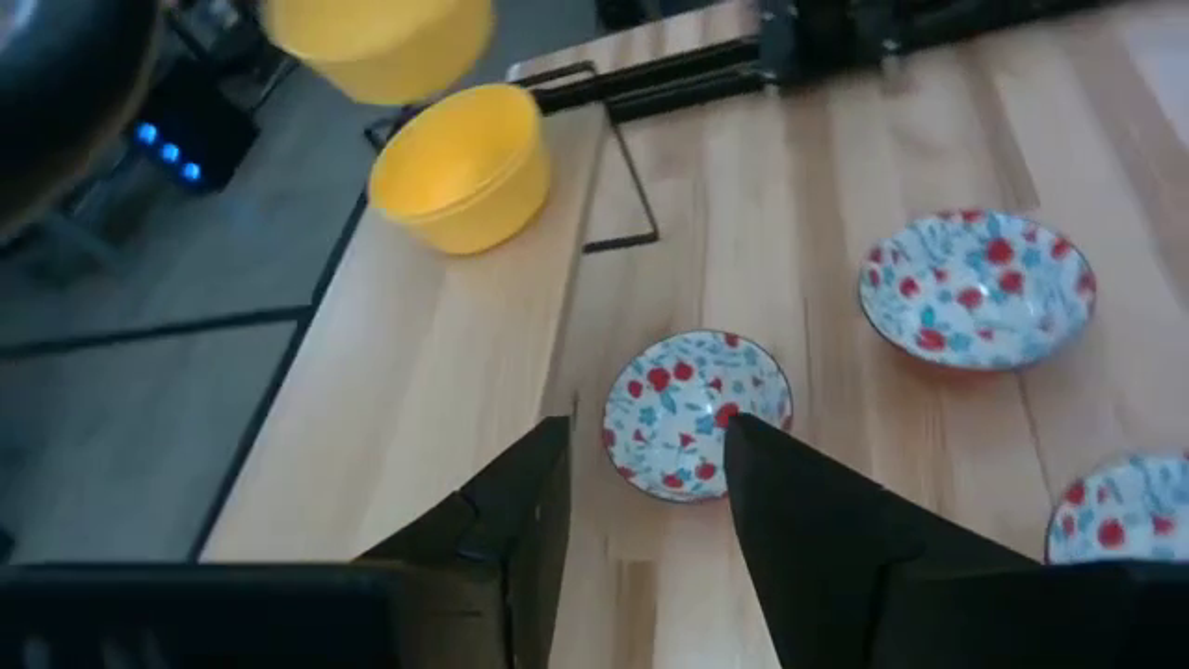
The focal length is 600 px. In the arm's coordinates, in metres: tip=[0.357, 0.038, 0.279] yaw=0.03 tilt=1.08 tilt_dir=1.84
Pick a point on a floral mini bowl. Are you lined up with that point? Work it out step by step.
Floral mini bowl: pixel (1121, 513)
Spot straight below the gripper: below the picture
Gap right in the picture ≈ 0.149 m
Gap up in the picture ≈ 0.065 m
Picture right, in the arm's axes = (cos(yaw), sin(yaw)) = (cos(0.03), sin(0.03)) = (1.000, 0.030)
Picture up, in the arm's axes = (-sin(yaw), cos(yaw)) = (-0.030, 1.000)
Move = gap right × picture right + gap up × picture up = 0.149 × (1.000, 0.030) + 0.065 × (-0.030, 1.000) = (0.147, 0.069) m
Goal = tip + move = (0.357, 0.038) + (0.147, 0.069) = (0.504, 0.107) m
Distance to move = √(0.147² + 0.069²) = 0.162 m
Lined up (within 0.02 m)? 0.162 ≥ 0.02, so no
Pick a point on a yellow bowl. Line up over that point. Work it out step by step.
Yellow bowl: pixel (459, 170)
Spot straight below the gripper: below the picture
Gap right in the picture ≈ -0.163 m
Gap up in the picture ≈ 0.309 m
Picture right, in the arm's axes = (cos(yaw), sin(yaw)) = (cos(0.03), sin(0.03)) = (1.000, 0.030)
Picture up, in the arm's axes = (-sin(yaw), cos(yaw)) = (-0.030, 1.000)
Move = gap right × picture right + gap up × picture up = -0.163 × (1.000, 0.030) + 0.309 × (-0.030, 1.000) = (-0.172, 0.304) m
Goal = tip + move = (0.357, 0.038) + (-0.172, 0.304) = (0.185, 0.342) m
Distance to move = √((-0.172)² + 0.304²) = 0.349 m
Lined up already (within 0.02 m)? 0.349 ≥ 0.02, so no
